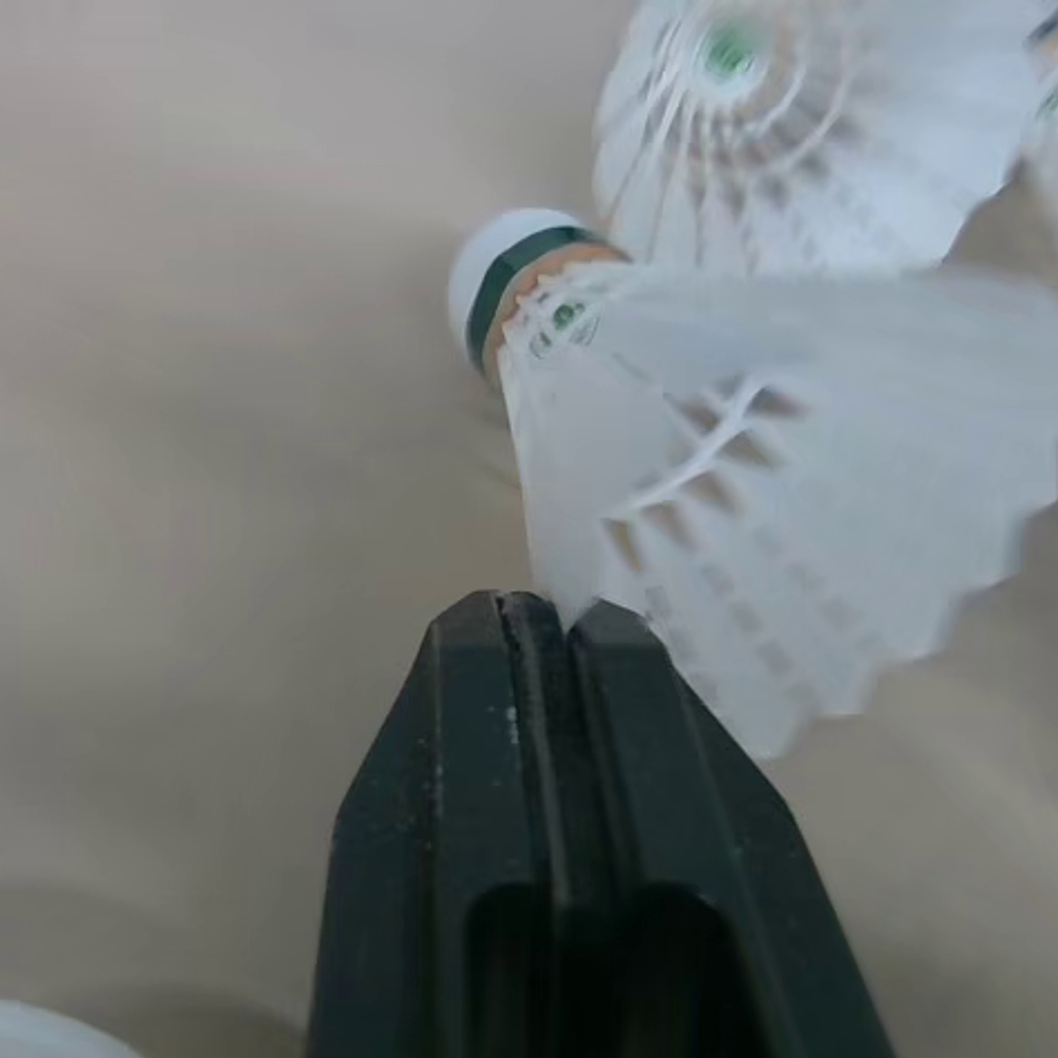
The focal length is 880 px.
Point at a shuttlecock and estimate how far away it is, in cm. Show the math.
Pixel: (784, 135)
Endpoints: (597, 137), (1021, 137)
Size in pixels = 1021 − 597 = 424 px
True size ≈ 7.0 cm
Distance = focal length × true size / size in pixels = 880 × 7.0 / 424 = 14.5 cm
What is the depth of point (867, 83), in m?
0.150
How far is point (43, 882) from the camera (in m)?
0.094
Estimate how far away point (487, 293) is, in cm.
12.6
